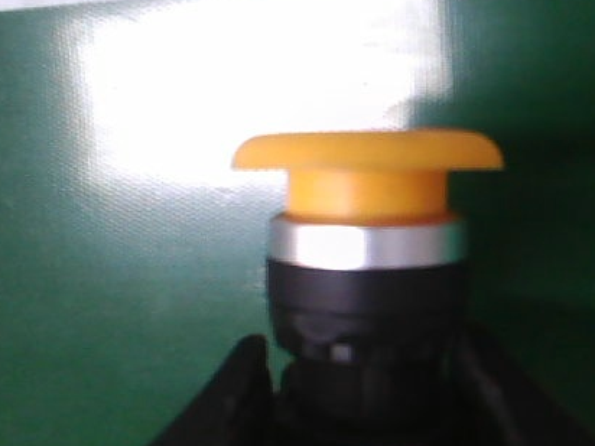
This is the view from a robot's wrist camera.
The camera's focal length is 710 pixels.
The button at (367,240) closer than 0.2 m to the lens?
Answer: yes
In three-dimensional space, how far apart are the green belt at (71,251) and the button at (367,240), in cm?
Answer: about 10.1 cm
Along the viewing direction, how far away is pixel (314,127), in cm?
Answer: about 15.3 cm
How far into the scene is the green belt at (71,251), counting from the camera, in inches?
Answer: about 6.7 in
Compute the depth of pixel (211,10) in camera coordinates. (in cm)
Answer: about 15.7 cm
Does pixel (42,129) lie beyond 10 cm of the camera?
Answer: yes
